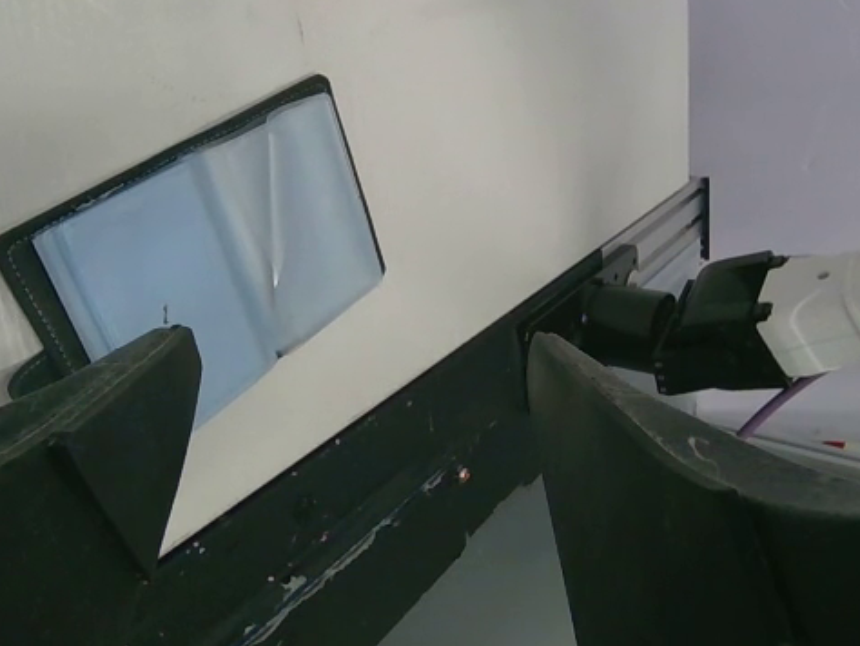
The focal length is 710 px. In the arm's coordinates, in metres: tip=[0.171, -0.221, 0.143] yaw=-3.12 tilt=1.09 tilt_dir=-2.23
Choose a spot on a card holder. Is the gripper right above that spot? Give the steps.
Card holder: at (236, 236)
Spot straight below the gripper: (68, 278)
Gap right in the image ≈ 0.067 m
Gap up in the image ≈ 0.010 m
Image right, in the arm's axes = (cos(yaw), sin(yaw)) = (cos(-3.12), sin(-3.12)) = (-1.000, -0.022)
Image up, in the arm's axes = (-sin(yaw), cos(yaw)) = (0.022, -1.000)
Move = gap right × image right + gap up × image up = 0.067 × (-1.000, -0.022) + 0.010 × (0.022, -1.000) = (-0.067, -0.011) m
Target = tip + move = (0.171, -0.221) + (-0.067, -0.011) = (0.104, -0.232) m
Distance to move = √((-0.067)² + (-0.011)²) = 0.068 m
Lined up (within 0.02 m)? 0.068 ≥ 0.02, so no
